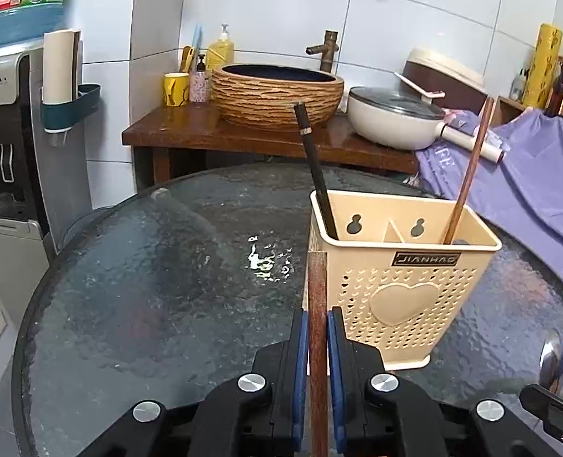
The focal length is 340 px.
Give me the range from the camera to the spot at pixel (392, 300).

24.1 centimeters, roughly.

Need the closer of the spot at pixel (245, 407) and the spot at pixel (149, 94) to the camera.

The spot at pixel (245, 407) is closest.

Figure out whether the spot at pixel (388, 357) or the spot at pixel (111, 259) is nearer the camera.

The spot at pixel (388, 357) is nearer.

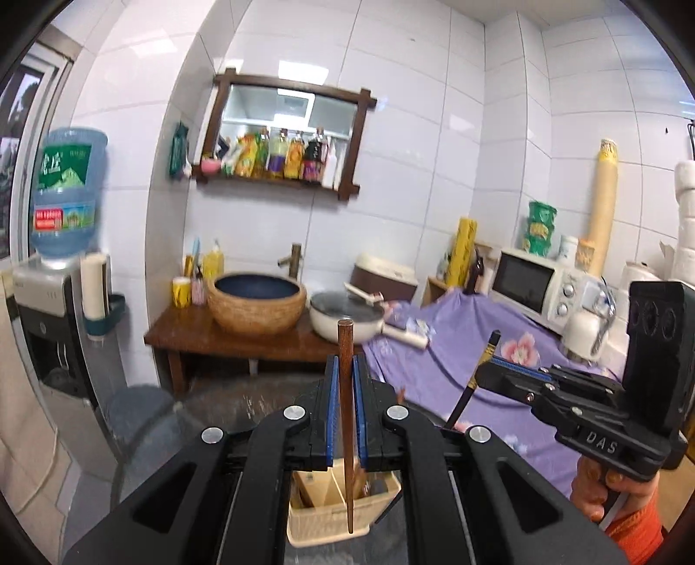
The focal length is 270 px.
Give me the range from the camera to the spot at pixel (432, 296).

144.0 centimeters, roughly.

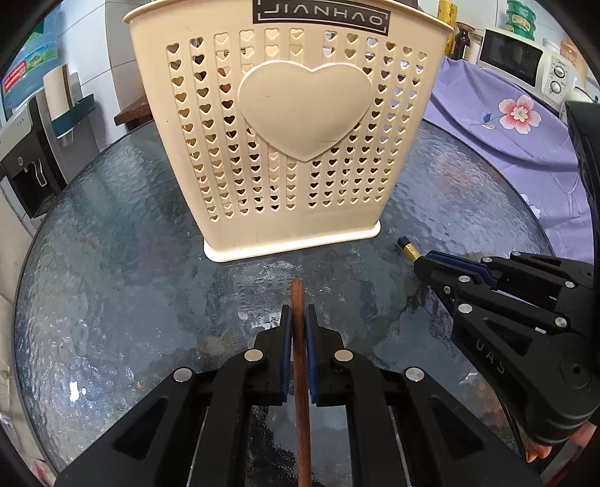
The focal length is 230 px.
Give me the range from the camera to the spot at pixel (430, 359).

11.7 centimeters, roughly.

